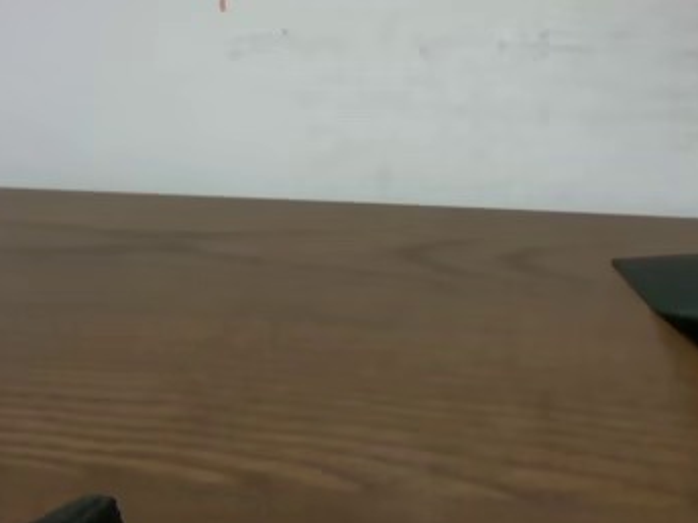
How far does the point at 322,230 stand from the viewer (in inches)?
22.27

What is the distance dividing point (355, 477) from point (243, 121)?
1.250 ft

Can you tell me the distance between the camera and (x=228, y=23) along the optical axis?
571 millimetres

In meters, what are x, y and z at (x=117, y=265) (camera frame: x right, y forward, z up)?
(-0.172, 0.520, -0.004)

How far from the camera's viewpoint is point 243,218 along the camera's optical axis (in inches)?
23.37

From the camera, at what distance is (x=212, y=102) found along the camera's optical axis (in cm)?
60.5

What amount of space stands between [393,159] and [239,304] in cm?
21.7

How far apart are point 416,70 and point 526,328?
0.829ft

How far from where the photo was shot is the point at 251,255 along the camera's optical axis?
1.738 feet

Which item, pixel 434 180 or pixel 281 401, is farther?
pixel 434 180

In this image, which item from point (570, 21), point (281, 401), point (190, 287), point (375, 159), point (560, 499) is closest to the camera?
point (560, 499)

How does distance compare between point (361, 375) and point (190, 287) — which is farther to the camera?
point (190, 287)

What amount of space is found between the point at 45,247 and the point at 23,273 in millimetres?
45

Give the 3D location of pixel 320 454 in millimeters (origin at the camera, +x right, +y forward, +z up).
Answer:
(-14, 334, -98)

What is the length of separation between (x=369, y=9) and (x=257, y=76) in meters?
0.112

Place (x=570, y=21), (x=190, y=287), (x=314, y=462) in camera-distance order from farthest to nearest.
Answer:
(x=570, y=21), (x=190, y=287), (x=314, y=462)

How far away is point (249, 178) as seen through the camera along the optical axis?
63.2 centimetres

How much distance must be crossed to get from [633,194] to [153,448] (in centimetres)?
45.7

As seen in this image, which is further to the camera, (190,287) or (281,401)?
(190,287)

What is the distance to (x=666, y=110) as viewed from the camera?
542mm

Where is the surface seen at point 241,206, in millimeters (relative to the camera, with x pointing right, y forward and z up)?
(-95, 617, 49)

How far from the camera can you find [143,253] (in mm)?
537

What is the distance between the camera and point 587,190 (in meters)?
0.586
